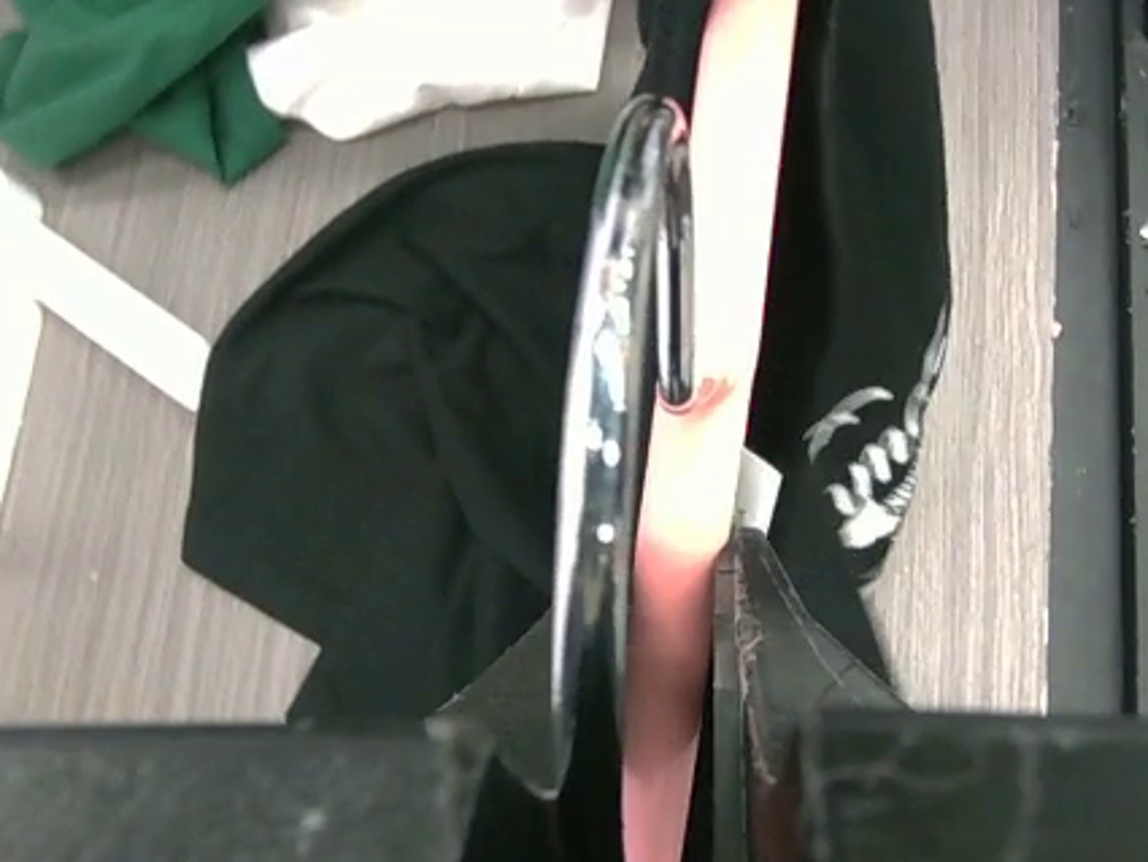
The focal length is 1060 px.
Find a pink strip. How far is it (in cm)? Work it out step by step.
Position in the image: (736, 120)
Endpoints: (655, 426), (743, 438)
Size in pixels = sqrt((743 - 655)^2 + (438 - 426)^2) = 89 px
Real size ≈ 1.1 cm
Depth = focal length * real size / size in pixels = 1060 * 1.1 / 89 = 13.1 cm
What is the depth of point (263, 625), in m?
0.480
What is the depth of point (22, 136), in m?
0.512
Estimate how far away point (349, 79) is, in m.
0.513
